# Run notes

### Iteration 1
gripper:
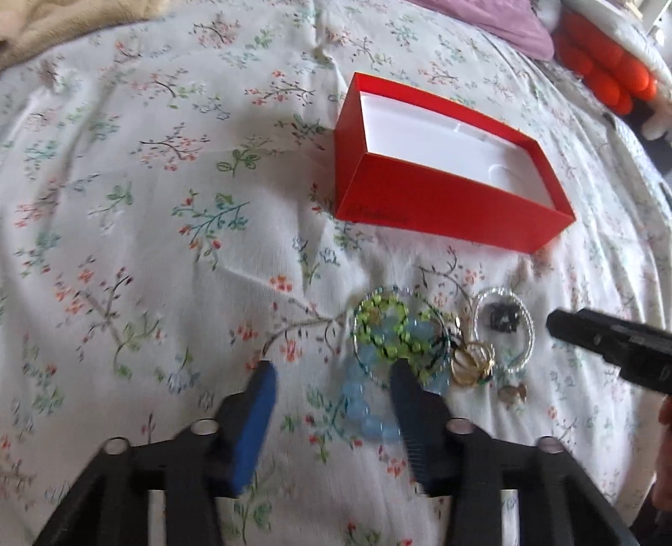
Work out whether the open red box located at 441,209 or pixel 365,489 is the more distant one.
open red box located at 441,209
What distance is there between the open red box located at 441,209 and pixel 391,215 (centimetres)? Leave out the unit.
3.2
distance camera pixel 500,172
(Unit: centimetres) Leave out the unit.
21.6

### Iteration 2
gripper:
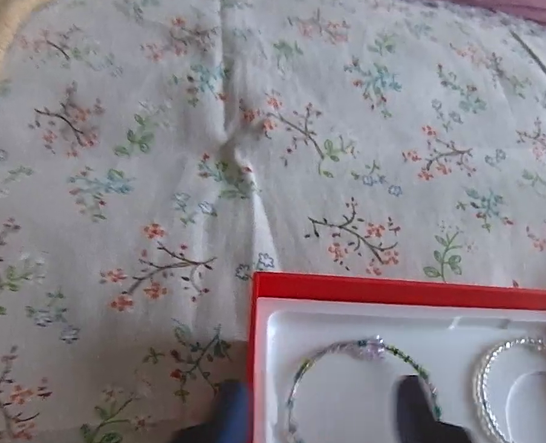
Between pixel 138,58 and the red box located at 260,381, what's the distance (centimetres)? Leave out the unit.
26.5
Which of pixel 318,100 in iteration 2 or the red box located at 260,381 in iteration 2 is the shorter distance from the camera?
red box located at 260,381 in iteration 2

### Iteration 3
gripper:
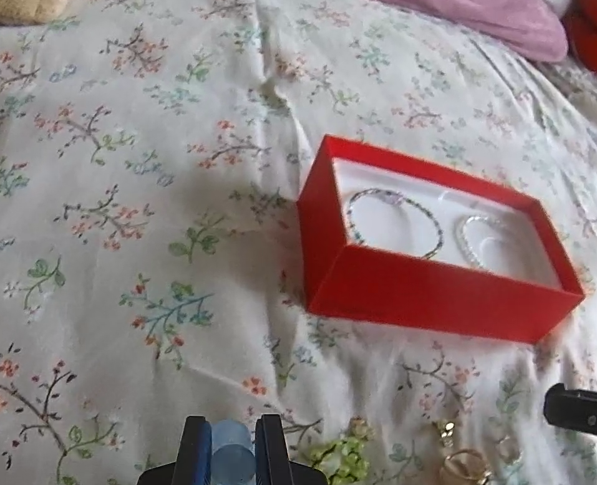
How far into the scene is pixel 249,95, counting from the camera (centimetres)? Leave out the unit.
37.8
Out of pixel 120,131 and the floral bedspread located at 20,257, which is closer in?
floral bedspread located at 20,257
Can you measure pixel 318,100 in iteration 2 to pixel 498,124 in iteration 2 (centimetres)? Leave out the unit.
15.7
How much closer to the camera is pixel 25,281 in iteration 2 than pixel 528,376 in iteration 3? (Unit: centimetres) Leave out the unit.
5.7

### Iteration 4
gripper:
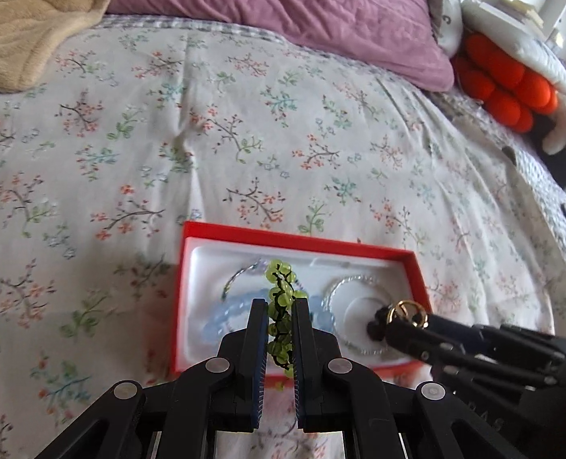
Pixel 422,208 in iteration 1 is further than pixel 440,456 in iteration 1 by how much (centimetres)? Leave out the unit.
11.4
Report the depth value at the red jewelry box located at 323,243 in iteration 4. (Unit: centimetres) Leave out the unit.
20.6
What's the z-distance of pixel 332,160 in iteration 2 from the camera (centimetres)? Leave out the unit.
29.4
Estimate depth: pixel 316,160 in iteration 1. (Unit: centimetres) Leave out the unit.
20.5
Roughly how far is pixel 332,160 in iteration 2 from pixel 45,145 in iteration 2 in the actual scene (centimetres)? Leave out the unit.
20.8
